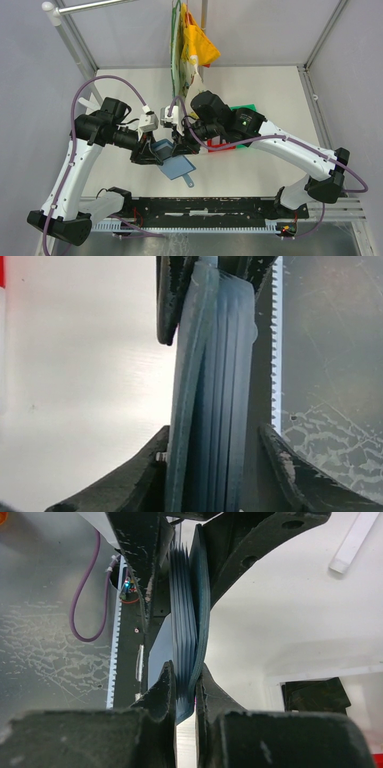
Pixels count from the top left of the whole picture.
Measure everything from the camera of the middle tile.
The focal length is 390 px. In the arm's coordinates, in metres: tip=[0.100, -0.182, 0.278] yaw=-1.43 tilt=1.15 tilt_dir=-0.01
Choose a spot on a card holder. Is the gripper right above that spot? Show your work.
Card holder: pixel (217, 375)
Spot straight below the gripper: (136, 462)
Offset right in the image ≈ -0.021 m (measured parallel to the ground, though from here the point appears right of the landing spot)
Offset up in the image ≈ 0.005 m
Image right, in the arm's axes = (cos(yaw), sin(yaw)) = (cos(-1.43), sin(-1.43)) = (0.140, -0.990)
Image up, in the arm's axes = (-sin(yaw), cos(yaw)) = (0.990, 0.140)
Move = offset right × image right + offset up × image up = -0.021 × (0.140, -0.990) + 0.005 × (0.990, 0.140) = (0.002, 0.021) m
Target = tip + move = (0.100, -0.182) + (0.002, 0.021) = (0.102, -0.161) m
Length of the move = √(0.002² + 0.021²) = 0.021 m
Lined up (within 0.02 m)? 0.021 ≥ 0.02, so no
